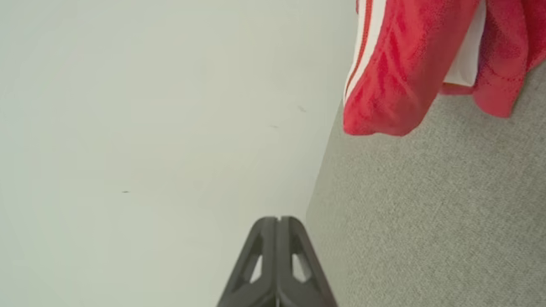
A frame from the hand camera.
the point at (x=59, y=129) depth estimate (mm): 582
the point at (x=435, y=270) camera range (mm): 208
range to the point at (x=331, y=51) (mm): 564
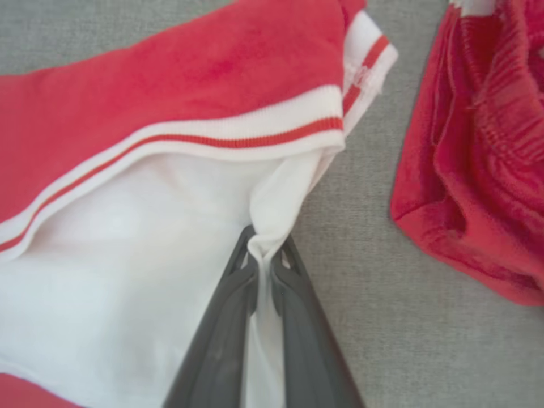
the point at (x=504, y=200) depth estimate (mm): 95
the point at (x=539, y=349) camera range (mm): 128
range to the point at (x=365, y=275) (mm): 124
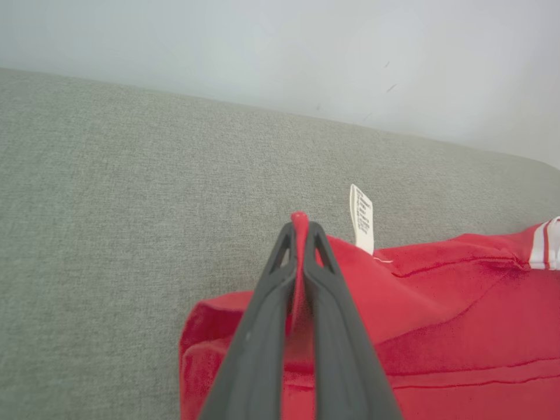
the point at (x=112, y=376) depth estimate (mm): 128
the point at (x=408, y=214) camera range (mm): 247
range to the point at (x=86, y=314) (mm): 140
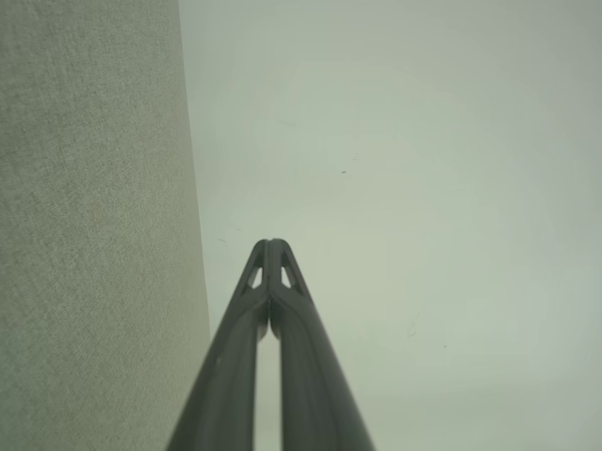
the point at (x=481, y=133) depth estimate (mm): 525
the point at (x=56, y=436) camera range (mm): 139
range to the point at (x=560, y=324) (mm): 711
